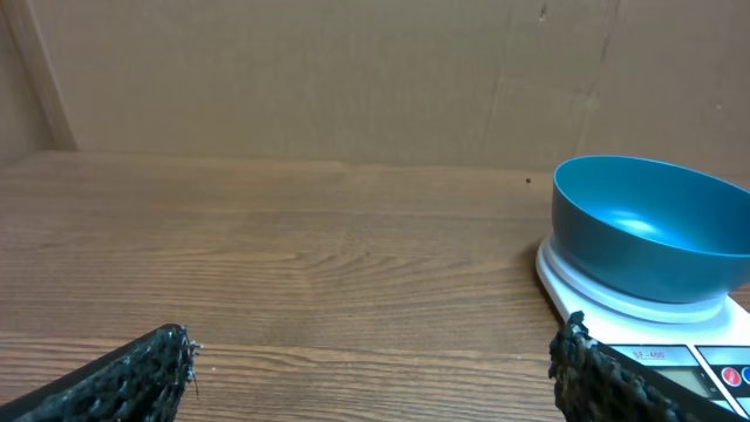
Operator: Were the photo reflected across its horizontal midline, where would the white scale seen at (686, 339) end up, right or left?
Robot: right
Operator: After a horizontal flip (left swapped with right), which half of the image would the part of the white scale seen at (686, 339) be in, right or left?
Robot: left
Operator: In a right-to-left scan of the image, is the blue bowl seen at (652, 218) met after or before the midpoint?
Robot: before
